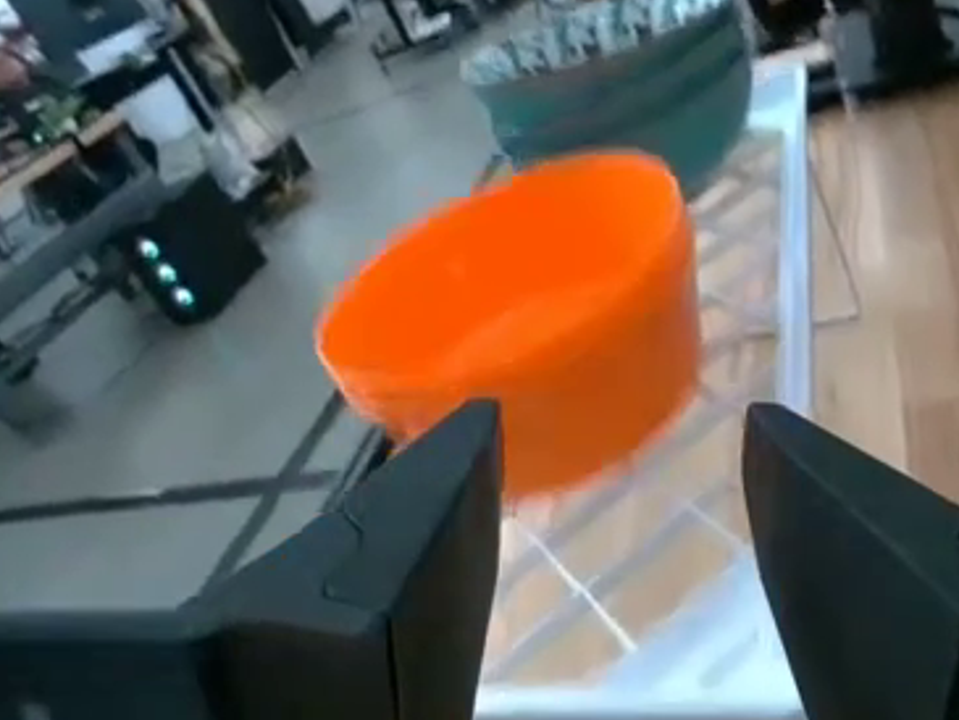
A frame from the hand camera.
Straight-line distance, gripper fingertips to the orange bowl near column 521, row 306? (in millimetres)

203 millimetres

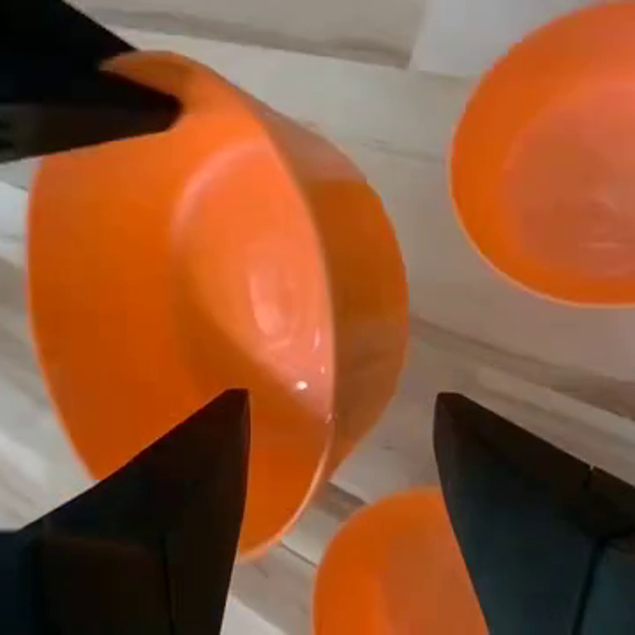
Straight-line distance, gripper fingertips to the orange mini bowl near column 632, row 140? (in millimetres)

221 millimetres

